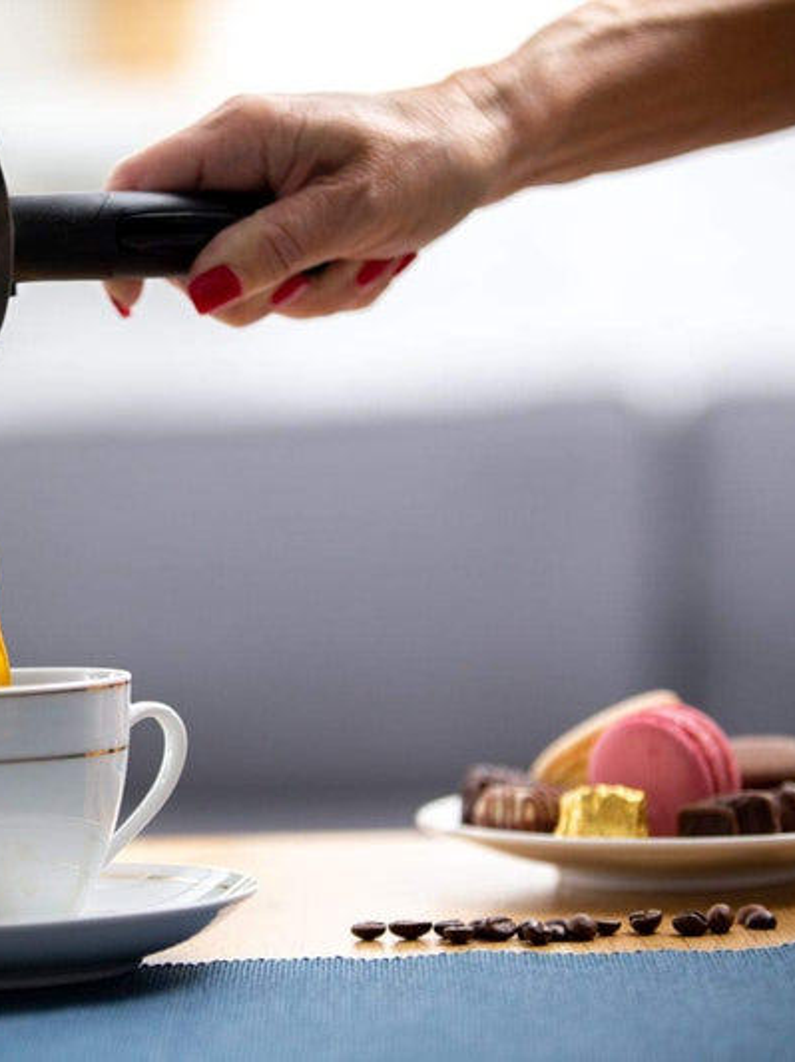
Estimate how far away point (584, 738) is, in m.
1.219
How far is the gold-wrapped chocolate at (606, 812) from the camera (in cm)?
111.5
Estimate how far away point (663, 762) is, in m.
1.148
